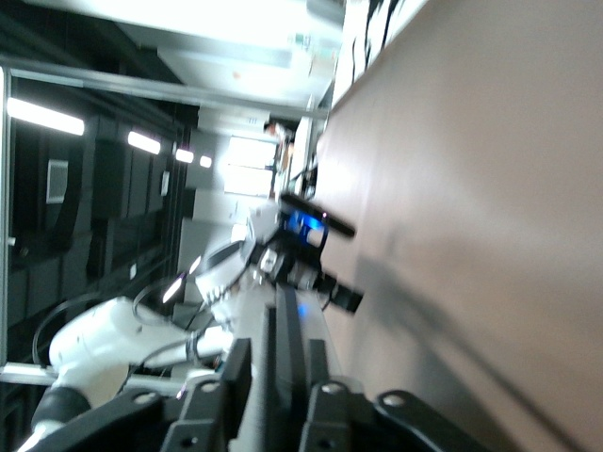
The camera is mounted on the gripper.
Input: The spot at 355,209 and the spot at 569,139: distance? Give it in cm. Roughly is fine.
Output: About 52 cm
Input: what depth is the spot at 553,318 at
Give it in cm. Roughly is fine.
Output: About 21 cm
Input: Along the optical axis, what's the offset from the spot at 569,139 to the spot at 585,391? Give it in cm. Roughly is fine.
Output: About -3 cm
